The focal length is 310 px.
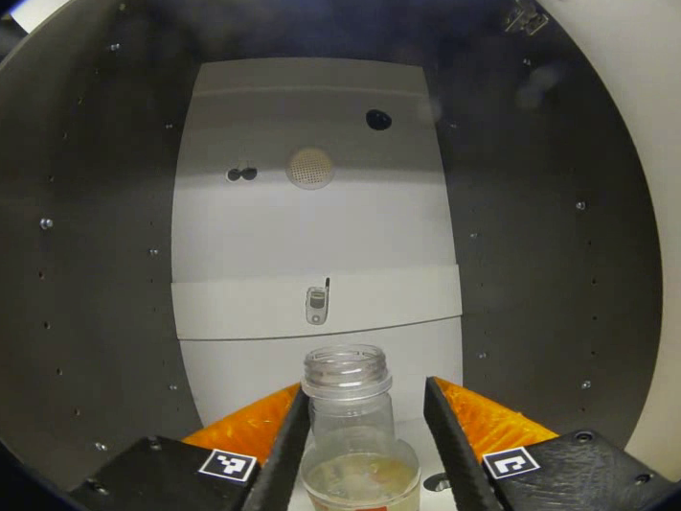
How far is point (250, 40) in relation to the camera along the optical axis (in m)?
0.32

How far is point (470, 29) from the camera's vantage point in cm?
23.4

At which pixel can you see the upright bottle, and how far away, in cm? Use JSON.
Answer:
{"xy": [359, 460], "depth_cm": 10.7}

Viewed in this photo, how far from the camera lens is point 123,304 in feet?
0.68

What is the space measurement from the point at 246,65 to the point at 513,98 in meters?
0.37

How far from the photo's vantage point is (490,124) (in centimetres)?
25.3

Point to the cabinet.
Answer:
[70, 235]

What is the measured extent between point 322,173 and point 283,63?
21.5 cm

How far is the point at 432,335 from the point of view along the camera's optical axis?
0.35 meters

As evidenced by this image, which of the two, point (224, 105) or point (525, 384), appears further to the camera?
point (224, 105)

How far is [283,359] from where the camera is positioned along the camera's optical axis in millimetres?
330

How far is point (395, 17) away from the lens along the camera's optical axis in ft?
0.89

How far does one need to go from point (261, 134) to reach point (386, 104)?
0.595 feet

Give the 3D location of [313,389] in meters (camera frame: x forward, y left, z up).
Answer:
(0.121, 0.013, -0.066)

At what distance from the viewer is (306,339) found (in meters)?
0.34

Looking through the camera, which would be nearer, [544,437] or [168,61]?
[544,437]

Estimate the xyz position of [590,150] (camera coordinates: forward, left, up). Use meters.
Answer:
(0.142, -0.165, 0.080)

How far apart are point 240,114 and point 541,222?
373mm

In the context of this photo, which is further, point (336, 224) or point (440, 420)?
point (336, 224)
